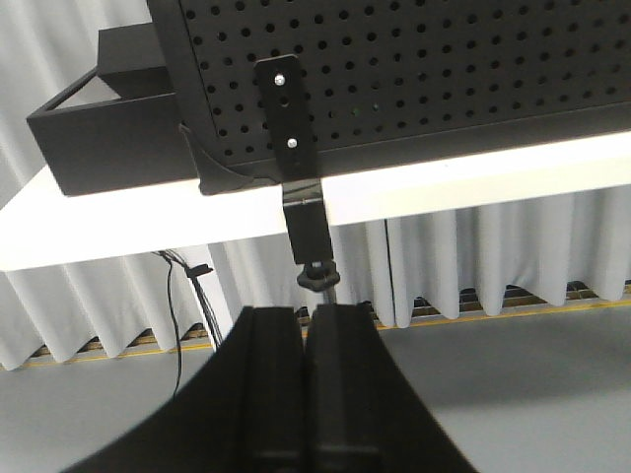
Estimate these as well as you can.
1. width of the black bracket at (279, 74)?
1.1 inches
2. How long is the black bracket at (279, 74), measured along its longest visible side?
7.2 inches
